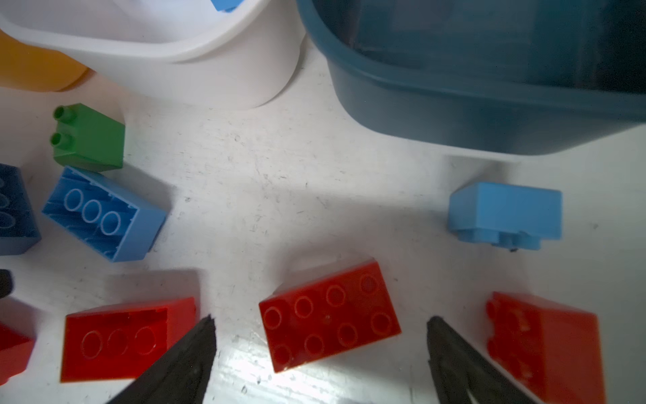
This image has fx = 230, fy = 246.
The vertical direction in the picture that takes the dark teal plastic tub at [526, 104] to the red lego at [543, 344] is down.
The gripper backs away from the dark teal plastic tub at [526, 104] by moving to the left.
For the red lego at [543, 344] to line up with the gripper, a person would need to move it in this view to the left.
